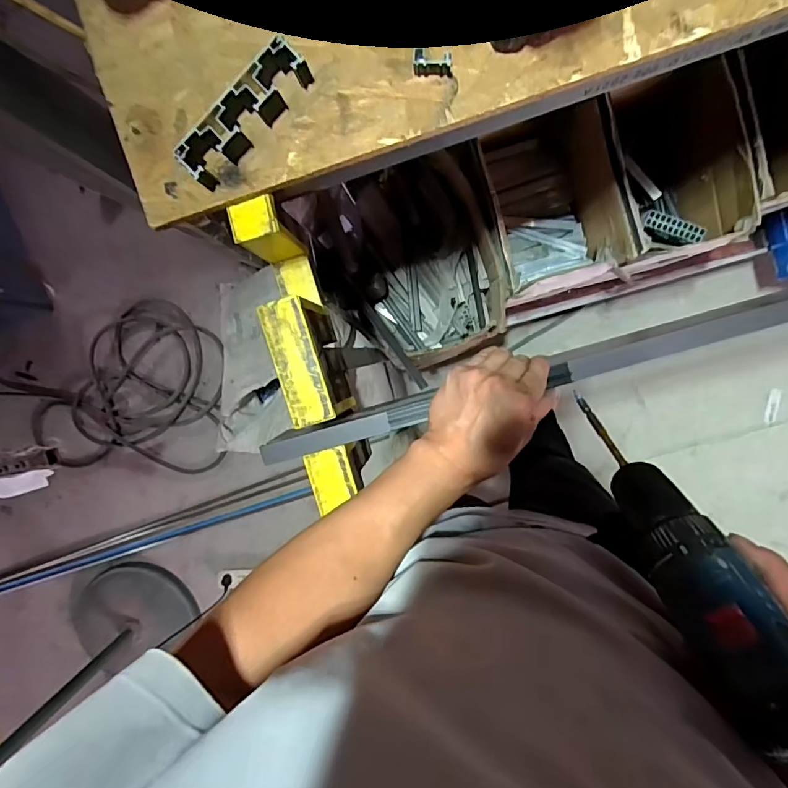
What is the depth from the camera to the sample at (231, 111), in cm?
40.4
